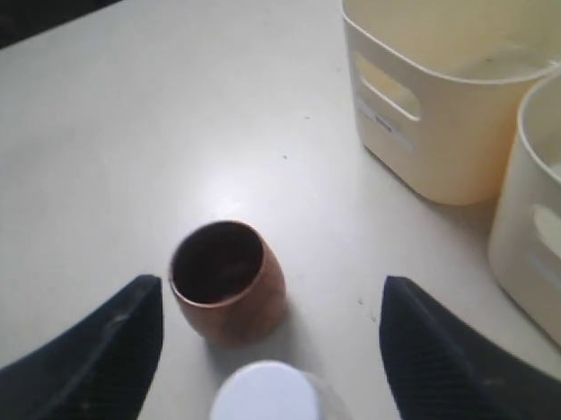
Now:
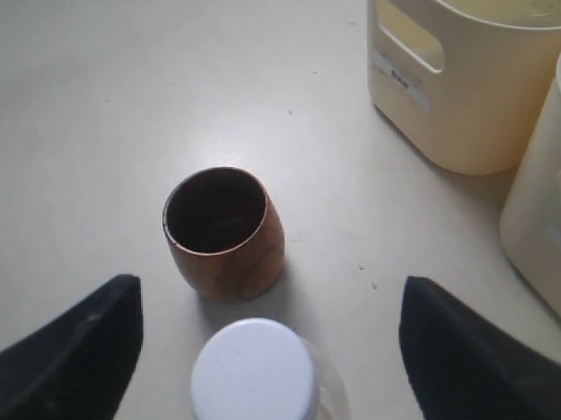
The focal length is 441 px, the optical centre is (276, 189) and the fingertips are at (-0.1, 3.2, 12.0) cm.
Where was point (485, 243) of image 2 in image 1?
[475, 270]
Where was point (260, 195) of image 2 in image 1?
[258, 245]
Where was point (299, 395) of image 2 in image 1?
out of view
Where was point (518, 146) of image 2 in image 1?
[495, 179]
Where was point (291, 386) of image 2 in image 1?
out of view
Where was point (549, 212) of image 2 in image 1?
[528, 242]
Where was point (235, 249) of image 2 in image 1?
[238, 299]
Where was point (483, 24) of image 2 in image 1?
[448, 81]
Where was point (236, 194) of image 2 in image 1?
[235, 246]
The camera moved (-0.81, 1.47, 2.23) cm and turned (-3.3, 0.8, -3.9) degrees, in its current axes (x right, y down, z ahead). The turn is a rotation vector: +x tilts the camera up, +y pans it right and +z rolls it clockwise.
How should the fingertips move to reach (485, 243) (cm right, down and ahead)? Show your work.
Match in image 1: (475, 270)
Lens distortion: small
Without the rotation = (475, 270) rotated by (3.3, -0.8, 3.9) degrees = (461, 256)
Shift in x = 461 - 485 = -24 px
Pixels from centre = 461 - 276 = 185 px
Depth = (focal length * move right - pixels from centre * move ahead) / shift = (441 * (-0.81) - 185 * 2.23) / (-24) = (-357.21 - 412.55) / (-24) = -769.76 / (-24) = 32.1 cm
Right of the camera: about 15.0 cm
Down from the camera: about 3.9 cm
Offset = (right, down, depth) - fingertips = (15.0, 3.9, 32.1) - (-0.1, 3.2, 12.0) = (15.1, 0.7, 20.1) cm
Is that point where the fingertips would close? no
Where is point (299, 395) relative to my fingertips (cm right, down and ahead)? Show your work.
Match in image 1: out of view, so can't triangulate
Estimated depth: about 12.9 cm
Right of the camera = (x - centre x) * depth / focal length = (299 - 276) * 12.9 / 441 = 0.7 cm
Down from the camera = (y - centre y) * depth / focal length = (395 - 189) * 12.9 / 441 = 6.0 cm
Offset = (right, down, depth) - fingertips = (0.7, 6.0, 12.9) - (-0.1, 3.2, 12.0) = (0.8, 2.8, 0.9) cm
Is that point where the fingertips would close? no
